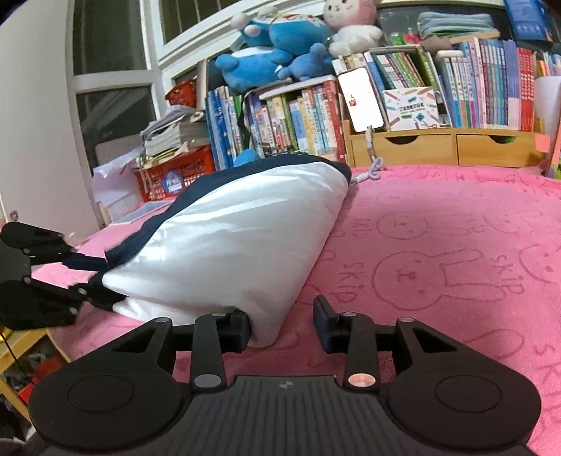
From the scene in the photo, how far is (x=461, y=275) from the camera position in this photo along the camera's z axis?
6.35 inches

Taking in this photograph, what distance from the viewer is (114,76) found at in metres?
0.669

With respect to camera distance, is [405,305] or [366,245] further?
[366,245]

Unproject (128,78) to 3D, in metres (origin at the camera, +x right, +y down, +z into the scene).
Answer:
(-0.603, -0.635, 0.725)

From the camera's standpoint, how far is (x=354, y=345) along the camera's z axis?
7.5cm

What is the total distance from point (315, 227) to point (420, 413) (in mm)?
200

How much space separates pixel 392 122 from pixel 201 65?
1.723 ft

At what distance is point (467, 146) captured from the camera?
1.396 feet

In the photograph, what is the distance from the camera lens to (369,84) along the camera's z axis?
50.6 centimetres

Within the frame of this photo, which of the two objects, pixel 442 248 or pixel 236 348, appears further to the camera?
pixel 442 248

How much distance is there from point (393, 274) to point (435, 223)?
0.361ft

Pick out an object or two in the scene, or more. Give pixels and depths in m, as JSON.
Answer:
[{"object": "lit phone", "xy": [361, 98], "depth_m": 0.522}, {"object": "pink bunny-print towel", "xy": [438, 246], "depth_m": 0.207}, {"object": "red crate", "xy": [175, 172], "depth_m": 0.741}]

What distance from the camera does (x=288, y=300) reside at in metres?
0.155

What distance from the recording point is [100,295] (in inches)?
8.05

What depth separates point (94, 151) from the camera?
2.202 feet

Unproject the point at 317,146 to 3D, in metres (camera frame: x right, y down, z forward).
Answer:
(0.076, -0.241, 0.616)

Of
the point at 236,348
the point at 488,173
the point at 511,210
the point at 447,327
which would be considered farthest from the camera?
the point at 488,173

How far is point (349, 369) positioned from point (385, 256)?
166 mm
